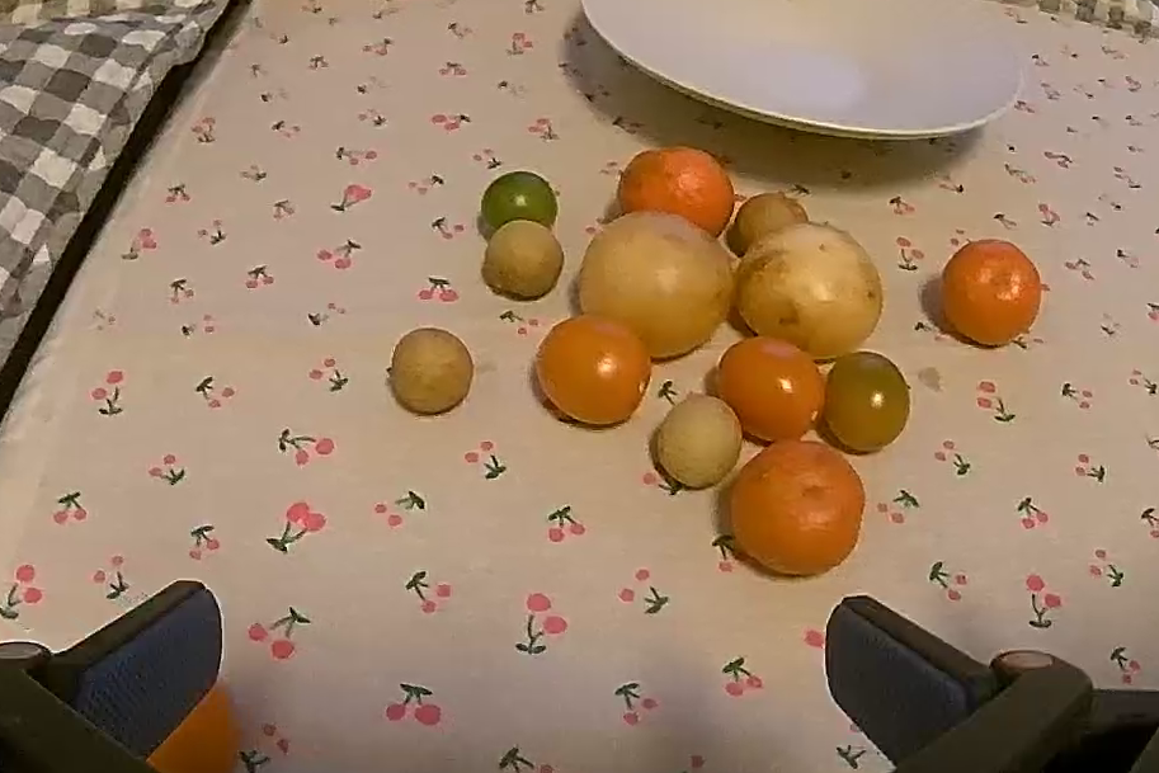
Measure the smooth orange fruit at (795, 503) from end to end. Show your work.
Physical size ~ 3.8 cm
Edges: (784, 574), (806, 440)
Apparent size = sqrt((806 - 784)**2 + (574 - 440)**2) = 136 px
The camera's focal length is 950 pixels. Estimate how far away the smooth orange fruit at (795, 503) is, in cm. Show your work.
Distance from the camera = focal length * physical size / apparent size = 950 * 3.8 / 136 = 26.5 cm
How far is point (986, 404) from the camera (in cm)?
30.5
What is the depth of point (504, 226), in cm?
33.4
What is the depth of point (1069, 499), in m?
0.277
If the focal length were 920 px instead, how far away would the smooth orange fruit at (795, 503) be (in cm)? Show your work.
Distance from the camera = focal length * physical size / apparent size = 920 * 3.8 / 136 = 25.7 cm
